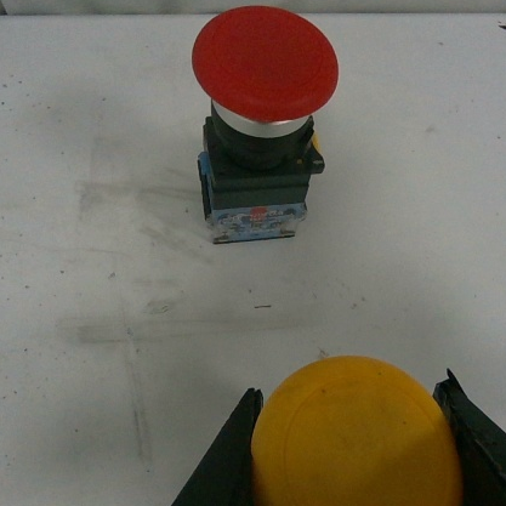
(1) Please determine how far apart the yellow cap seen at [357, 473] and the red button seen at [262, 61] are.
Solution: Approximately 0.104 meters
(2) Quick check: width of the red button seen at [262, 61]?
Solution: Approximately 0.038 meters
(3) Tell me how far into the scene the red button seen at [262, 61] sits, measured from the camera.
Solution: Approximately 0.127 meters
